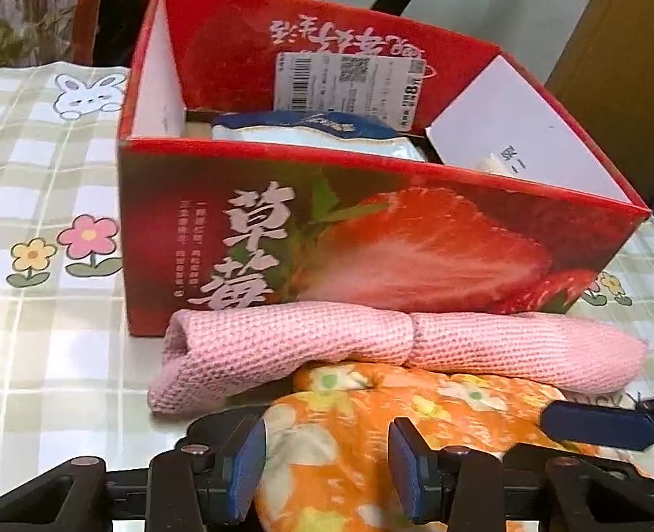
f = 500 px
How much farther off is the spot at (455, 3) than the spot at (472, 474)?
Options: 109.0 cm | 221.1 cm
109.0 cm
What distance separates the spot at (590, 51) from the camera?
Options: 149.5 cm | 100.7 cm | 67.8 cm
67.8 cm
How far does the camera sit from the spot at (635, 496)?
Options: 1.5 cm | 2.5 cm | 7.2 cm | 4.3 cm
7.2 cm
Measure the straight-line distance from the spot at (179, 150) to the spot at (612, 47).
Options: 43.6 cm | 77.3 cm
77.3 cm
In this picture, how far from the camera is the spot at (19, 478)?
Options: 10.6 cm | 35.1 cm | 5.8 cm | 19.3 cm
19.3 cm
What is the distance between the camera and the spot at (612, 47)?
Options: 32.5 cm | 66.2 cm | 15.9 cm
66.2 cm
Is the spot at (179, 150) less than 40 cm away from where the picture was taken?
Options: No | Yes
Yes
